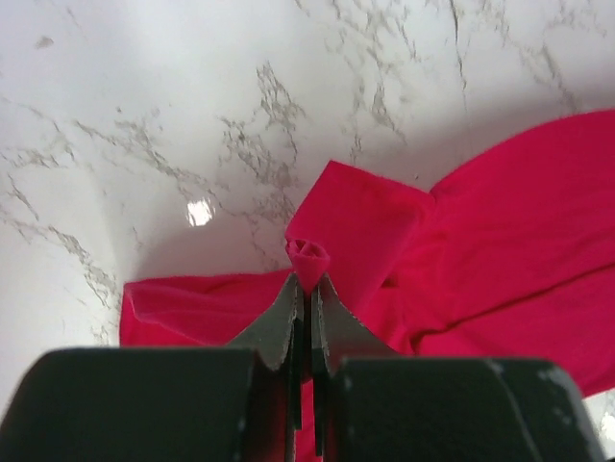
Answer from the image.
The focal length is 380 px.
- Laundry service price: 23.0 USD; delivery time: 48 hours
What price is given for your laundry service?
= The laundry service price is 23.0 USD.
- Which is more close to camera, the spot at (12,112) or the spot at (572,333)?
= spot at (12,112)
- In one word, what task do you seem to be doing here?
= Folding
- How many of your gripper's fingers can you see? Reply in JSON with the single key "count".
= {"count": 2}
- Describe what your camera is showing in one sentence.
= Two black gripper fingers are pinching a crumpled, bright pinkish-red piece of fabric that lies on a white surface with grey marble-like veins.
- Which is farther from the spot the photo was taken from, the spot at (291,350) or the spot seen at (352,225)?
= spot seen at (352,225)
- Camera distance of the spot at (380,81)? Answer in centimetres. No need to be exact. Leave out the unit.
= 29
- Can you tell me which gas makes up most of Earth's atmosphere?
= Nitrogen makes up most of Earth's atmosphere.
